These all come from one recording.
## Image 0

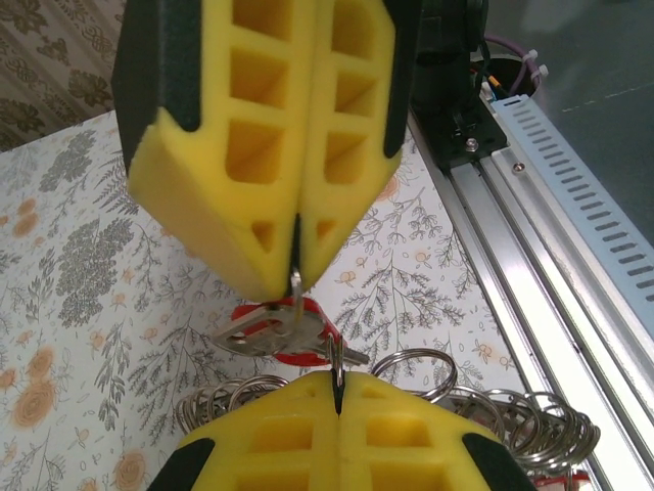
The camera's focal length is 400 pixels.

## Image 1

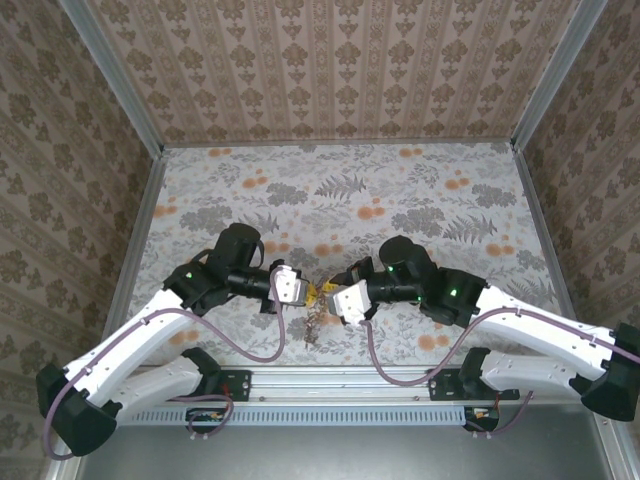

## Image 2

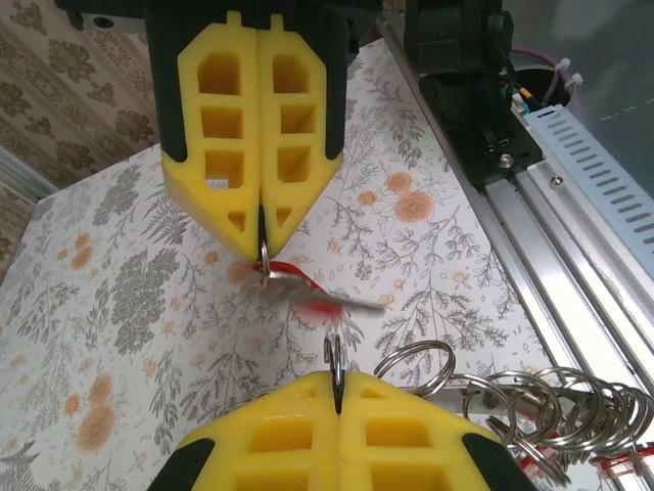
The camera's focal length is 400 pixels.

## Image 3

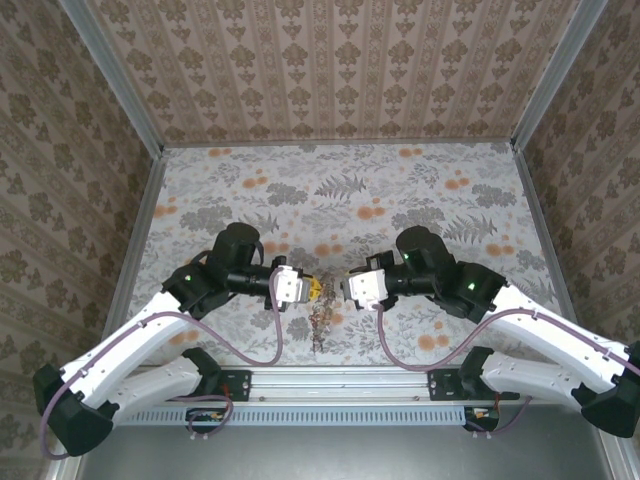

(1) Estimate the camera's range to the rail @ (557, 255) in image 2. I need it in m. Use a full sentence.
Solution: The camera sees the rail @ (557, 255) in image 2 at a depth of 0.332 m.
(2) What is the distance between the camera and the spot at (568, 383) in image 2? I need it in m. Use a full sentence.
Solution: Relative to the camera, the spot at (568, 383) in image 2 sits at a depth of 0.274 m.
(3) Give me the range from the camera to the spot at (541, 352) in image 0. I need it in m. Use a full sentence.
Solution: In camera coordinates, the spot at (541, 352) in image 0 has a depth of 0.285 m.
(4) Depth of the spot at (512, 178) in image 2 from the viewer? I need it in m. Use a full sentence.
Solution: The photo places the spot at (512, 178) in image 2 at a depth of 0.391 m.
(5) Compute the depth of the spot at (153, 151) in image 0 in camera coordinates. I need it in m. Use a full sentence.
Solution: The spot at (153, 151) in image 0 lies at roughly 0.063 m from the camera.
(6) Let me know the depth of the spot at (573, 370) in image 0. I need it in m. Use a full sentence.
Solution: The spot at (573, 370) in image 0 sits 0.273 m from the camera.
